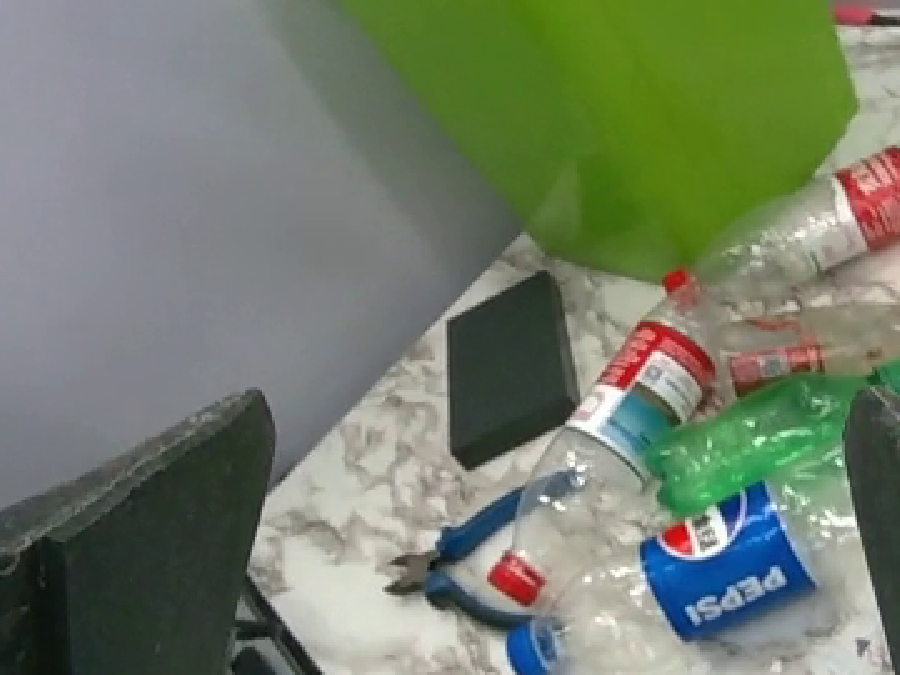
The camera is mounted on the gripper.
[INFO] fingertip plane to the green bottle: 21 centimetres
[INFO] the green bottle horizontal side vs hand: right
